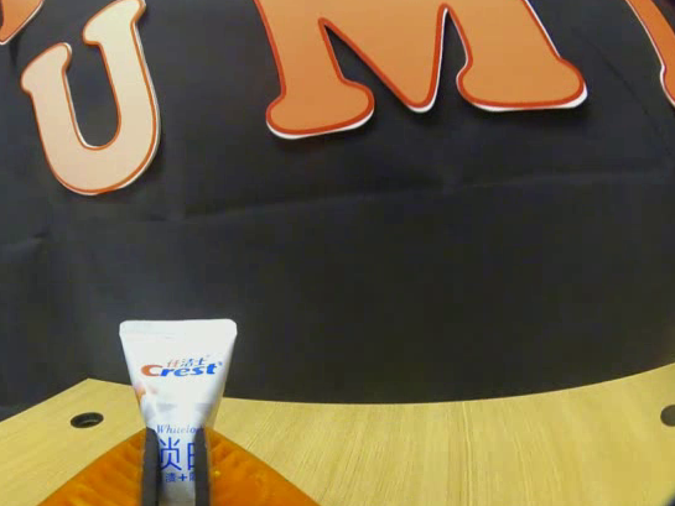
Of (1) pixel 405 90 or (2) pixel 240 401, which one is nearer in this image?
(1) pixel 405 90

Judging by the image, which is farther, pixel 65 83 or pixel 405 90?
pixel 65 83

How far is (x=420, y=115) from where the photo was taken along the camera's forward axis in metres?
0.409

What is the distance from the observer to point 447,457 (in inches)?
15.03

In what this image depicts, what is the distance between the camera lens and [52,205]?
1.795 ft

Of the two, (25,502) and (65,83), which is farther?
(65,83)

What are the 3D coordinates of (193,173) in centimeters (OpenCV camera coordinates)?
(-18.3, -12.1, 49.2)

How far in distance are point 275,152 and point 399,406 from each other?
0.398 metres

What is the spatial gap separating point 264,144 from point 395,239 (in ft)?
0.650

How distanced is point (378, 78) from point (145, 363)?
399mm

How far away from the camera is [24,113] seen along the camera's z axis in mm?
508

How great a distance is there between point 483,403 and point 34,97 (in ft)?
2.945

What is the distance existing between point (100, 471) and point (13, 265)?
0.723 m

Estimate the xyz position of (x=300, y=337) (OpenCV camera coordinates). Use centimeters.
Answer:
(-4.6, 12.7, 52.6)

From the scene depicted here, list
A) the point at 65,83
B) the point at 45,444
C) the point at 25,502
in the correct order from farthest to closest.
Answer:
1. the point at 65,83
2. the point at 45,444
3. the point at 25,502

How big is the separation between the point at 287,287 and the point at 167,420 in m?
0.388

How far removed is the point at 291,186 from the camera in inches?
18.45

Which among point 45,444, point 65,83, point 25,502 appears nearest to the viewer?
point 25,502

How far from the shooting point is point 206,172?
0.488 metres

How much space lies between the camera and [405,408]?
0.495 m

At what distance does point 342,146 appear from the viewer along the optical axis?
1.446ft

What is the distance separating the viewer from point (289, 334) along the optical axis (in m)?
0.528

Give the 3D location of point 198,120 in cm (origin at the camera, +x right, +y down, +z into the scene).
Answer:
(-16.6, -19.7, 46.8)
